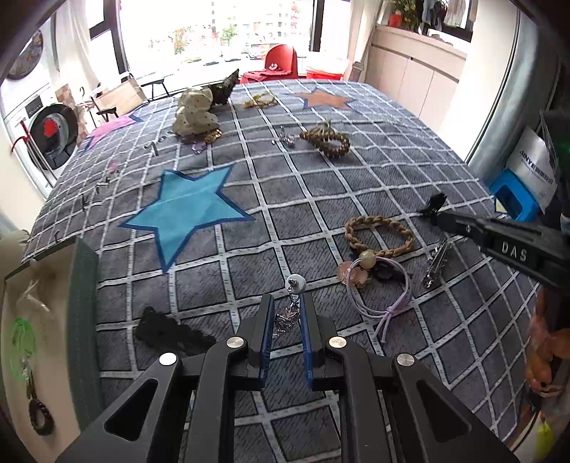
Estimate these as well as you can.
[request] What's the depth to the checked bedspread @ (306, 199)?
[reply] About 19.9 cm
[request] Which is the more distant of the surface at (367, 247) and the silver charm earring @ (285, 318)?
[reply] The surface at (367, 247)
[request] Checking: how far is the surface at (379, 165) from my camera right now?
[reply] About 23.8 cm
